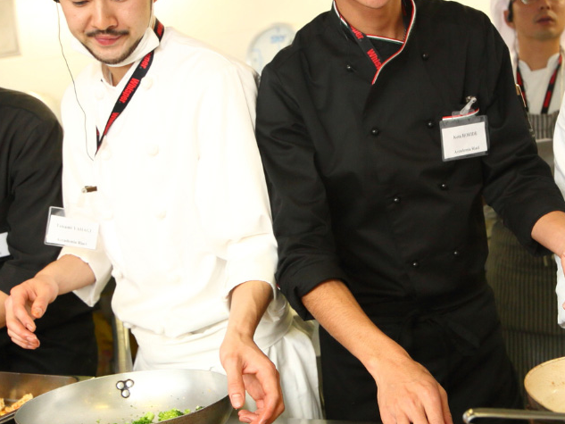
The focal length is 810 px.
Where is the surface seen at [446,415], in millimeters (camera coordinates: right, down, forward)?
(244, 301, 1206)

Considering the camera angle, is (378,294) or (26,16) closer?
(378,294)

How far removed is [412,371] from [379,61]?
0.74 metres

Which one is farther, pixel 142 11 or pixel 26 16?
pixel 26 16

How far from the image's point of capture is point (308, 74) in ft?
5.74

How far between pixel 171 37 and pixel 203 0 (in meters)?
3.45

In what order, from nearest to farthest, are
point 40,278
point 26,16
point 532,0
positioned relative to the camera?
point 40,278 < point 532,0 < point 26,16

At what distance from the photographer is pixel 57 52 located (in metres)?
5.53

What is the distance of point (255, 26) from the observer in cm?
504

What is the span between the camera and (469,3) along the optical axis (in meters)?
4.44

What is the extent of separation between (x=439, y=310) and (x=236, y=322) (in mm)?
522

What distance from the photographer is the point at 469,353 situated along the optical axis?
1.76m

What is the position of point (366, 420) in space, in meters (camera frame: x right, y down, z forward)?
(0.19, 0.47, 1.85)

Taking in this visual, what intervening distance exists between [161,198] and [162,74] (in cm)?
28

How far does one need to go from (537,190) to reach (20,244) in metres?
1.25

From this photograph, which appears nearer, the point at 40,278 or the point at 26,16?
the point at 40,278

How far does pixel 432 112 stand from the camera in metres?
1.72

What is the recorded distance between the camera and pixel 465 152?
5.56 ft

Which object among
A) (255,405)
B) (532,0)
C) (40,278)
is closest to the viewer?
(255,405)

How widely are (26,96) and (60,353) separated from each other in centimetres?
70

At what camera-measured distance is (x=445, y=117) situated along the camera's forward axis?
5.65ft

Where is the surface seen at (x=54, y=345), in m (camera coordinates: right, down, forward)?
(-0.61, 0.36, 2.21)

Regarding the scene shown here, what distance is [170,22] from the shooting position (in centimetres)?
528
